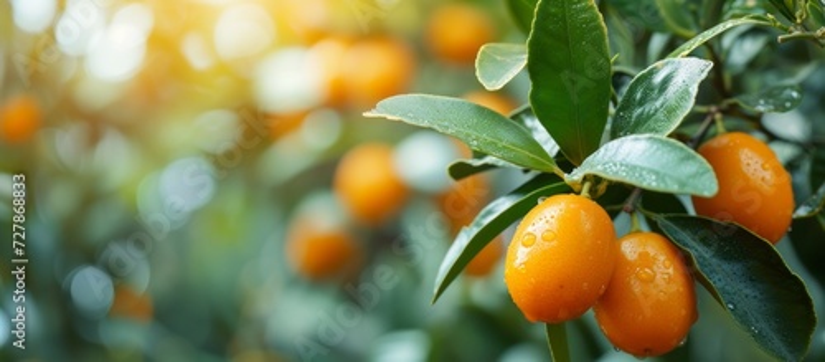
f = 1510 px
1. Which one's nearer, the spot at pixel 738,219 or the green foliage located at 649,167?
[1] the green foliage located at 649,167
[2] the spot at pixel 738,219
[1] the green foliage located at 649,167
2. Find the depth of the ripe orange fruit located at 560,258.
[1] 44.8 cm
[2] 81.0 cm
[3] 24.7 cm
[1] 44.8 cm
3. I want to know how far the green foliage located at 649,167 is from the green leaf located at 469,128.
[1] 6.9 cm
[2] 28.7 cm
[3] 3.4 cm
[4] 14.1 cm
[1] 6.9 cm
